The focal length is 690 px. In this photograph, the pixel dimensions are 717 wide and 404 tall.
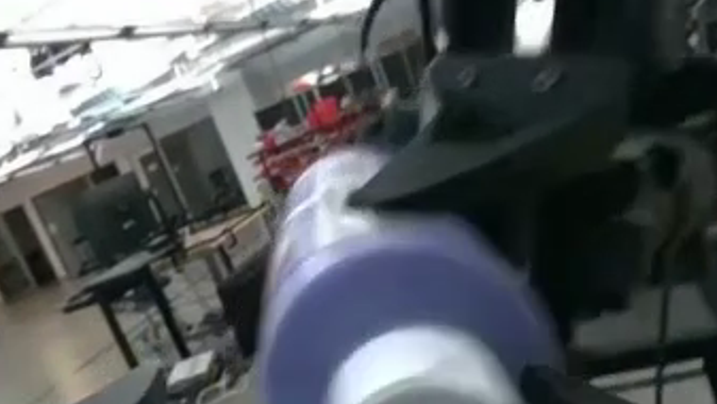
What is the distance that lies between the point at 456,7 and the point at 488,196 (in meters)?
0.081

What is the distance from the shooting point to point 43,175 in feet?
18.821

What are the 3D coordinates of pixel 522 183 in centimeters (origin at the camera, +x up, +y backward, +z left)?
(0.4, -16.9, -3.8)

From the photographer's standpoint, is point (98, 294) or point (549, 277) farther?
point (98, 294)

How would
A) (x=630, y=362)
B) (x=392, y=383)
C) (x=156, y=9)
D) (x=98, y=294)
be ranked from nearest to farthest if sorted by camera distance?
(x=392, y=383)
(x=630, y=362)
(x=98, y=294)
(x=156, y=9)

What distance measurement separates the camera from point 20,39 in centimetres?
485.8

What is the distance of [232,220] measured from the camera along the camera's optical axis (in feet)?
18.502

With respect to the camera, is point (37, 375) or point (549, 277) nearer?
point (549, 277)

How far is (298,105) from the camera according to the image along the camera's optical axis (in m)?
5.745

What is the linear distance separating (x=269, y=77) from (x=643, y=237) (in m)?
5.718

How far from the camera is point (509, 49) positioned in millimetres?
224

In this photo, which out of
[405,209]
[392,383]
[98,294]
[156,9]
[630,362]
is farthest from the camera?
[156,9]

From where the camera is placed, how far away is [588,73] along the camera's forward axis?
0.192 meters

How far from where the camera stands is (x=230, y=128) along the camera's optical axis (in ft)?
19.072

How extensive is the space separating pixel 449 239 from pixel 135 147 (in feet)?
19.646

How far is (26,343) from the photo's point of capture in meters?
5.953

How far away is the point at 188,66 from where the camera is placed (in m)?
5.699

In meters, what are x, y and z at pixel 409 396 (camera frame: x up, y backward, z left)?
(-0.027, -0.095, -0.007)

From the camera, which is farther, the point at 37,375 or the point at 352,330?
the point at 37,375

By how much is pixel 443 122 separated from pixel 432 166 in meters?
0.022

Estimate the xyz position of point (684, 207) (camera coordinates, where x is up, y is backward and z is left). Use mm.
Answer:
(-2, -235, -104)

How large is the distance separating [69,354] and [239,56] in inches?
116.51

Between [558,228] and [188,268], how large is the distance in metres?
5.394
